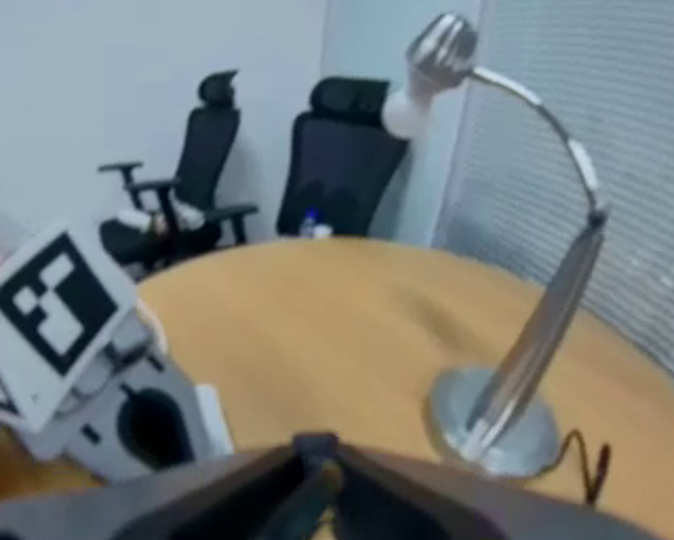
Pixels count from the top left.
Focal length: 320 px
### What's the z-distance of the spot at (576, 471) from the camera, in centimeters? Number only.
27

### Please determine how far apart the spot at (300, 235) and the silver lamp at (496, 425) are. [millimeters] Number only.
1129

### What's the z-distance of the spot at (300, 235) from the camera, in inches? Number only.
52

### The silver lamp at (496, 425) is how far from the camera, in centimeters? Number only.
27

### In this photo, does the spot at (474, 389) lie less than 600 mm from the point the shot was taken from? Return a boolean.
True

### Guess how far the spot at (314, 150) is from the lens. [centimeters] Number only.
126

